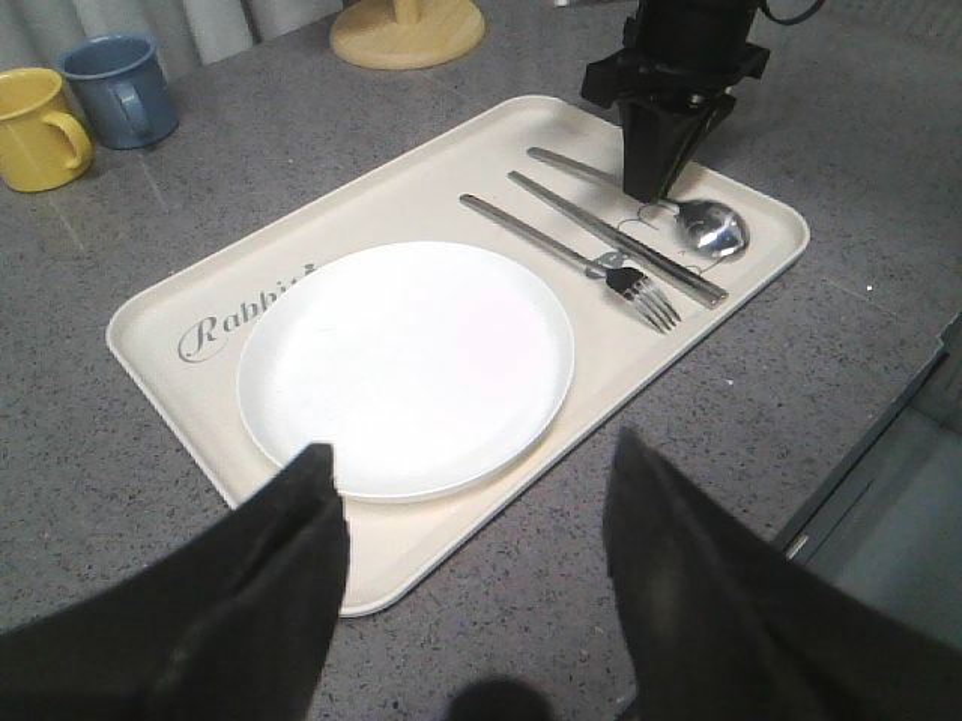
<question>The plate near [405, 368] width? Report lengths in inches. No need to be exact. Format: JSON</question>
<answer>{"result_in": 7}</answer>
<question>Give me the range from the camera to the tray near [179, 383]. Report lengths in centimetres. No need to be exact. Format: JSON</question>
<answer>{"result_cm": 42}</answer>
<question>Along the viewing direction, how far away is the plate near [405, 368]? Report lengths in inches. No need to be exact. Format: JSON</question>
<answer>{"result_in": 16}</answer>
